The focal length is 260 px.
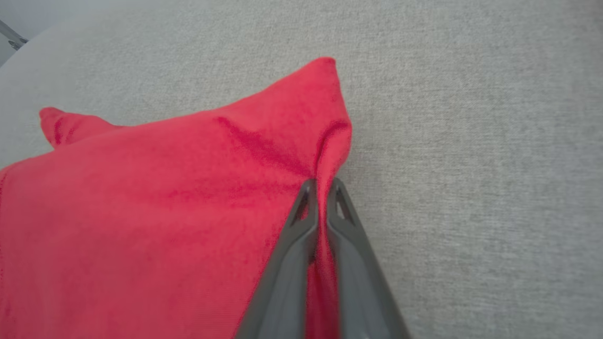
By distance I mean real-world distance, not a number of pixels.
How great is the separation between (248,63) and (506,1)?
0.611ft

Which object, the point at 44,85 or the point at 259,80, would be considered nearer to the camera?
the point at 259,80

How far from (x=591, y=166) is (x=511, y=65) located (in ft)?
0.22

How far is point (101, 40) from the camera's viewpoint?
0.30 meters

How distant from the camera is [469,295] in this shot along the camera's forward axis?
10.4cm

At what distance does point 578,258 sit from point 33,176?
0.987 ft

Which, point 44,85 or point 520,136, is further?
point 44,85

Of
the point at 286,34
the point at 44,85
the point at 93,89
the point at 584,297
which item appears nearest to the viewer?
the point at 584,297

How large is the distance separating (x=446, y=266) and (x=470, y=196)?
0.113 ft

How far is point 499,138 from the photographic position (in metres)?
0.12

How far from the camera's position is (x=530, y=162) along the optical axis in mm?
116

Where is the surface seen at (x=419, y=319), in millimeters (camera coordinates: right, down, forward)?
(49, 63, 106)

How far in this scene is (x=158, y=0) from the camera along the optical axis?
1.030ft

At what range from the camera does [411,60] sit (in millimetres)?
159

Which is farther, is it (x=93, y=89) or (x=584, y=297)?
(x=93, y=89)

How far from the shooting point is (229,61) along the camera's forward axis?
0.21m

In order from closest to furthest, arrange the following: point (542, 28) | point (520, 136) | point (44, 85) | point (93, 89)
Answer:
point (520, 136) < point (542, 28) < point (93, 89) < point (44, 85)

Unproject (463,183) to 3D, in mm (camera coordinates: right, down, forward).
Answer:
(77, 7, 121)

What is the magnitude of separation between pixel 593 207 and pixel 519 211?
0.03 meters

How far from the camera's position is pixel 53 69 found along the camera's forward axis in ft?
1.00

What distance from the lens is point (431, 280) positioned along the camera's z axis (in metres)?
0.11

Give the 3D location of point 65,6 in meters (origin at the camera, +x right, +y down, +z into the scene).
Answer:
(-0.708, -0.487, 0.755)

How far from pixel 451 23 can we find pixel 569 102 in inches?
3.33
